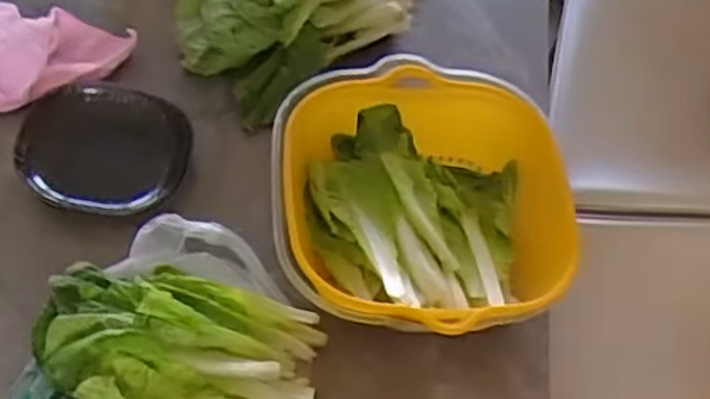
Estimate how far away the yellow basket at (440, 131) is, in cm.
66.3
